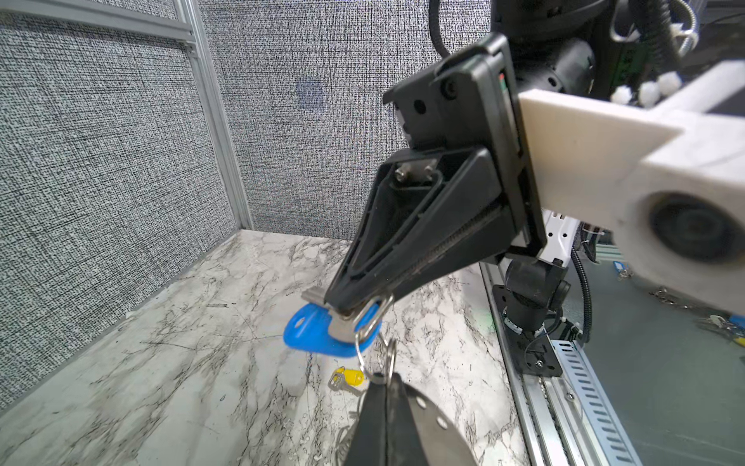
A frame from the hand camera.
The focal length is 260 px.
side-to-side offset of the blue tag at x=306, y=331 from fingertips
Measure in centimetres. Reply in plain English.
The left/right gap between the gripper fingers and the blue tag at x=306, y=331 measures 3.0 cm to the left.
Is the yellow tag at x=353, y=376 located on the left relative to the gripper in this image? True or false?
True
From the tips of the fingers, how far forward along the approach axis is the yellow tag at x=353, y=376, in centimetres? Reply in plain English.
Depth-wise, along the approach, the yellow tag at x=353, y=376 lies in front of the fingers by 21.6 cm.
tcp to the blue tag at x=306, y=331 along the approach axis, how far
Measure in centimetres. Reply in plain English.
The along-axis distance from the fingertips to the blue tag at x=306, y=331 works out to 1.7 cm.
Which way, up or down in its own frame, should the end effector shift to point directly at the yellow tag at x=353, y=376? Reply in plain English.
For pointing at the yellow tag at x=353, y=376, the required vertical shift in gripper coordinates is down.
